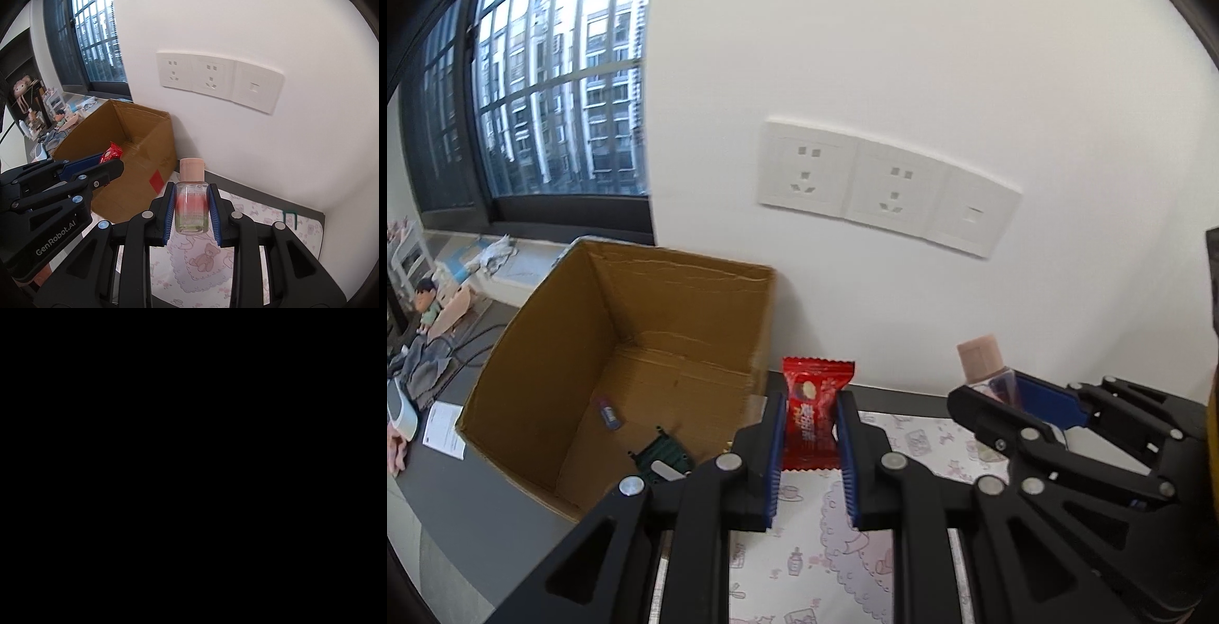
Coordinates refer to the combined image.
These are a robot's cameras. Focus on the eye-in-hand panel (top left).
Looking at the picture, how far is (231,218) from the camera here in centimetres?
7.5

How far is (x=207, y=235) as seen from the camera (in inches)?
13.71

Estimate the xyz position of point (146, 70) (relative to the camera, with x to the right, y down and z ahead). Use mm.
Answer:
(-103, -194, 297)

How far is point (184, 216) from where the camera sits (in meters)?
0.105

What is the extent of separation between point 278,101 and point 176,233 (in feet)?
1.323

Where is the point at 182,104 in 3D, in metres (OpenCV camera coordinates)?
(-0.016, -0.113, 0.332)

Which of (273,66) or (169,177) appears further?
(169,177)

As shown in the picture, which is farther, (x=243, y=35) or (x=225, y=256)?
(x=225, y=256)

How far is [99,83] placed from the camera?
718 mm

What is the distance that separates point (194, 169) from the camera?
12.7 cm

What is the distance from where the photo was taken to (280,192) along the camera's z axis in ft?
1.320

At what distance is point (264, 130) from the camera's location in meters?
0.295

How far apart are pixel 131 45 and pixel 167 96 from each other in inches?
6.40

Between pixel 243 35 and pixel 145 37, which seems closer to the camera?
pixel 243 35

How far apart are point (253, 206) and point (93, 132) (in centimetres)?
58.0

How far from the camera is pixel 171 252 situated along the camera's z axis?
0.320 m

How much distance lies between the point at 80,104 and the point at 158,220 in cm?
94.9
